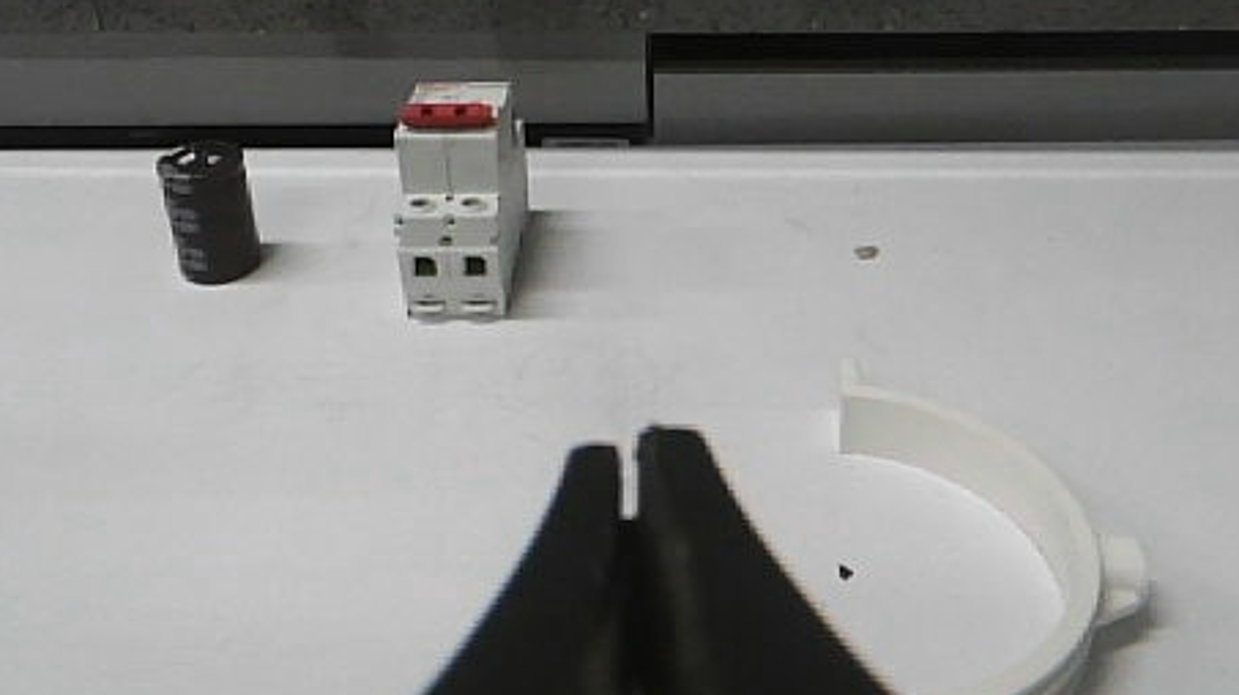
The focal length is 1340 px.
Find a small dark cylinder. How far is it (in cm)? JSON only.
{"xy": [203, 179], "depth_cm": 48.3}
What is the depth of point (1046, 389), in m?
0.428
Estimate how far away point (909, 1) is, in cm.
53.4
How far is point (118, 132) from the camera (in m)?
0.612
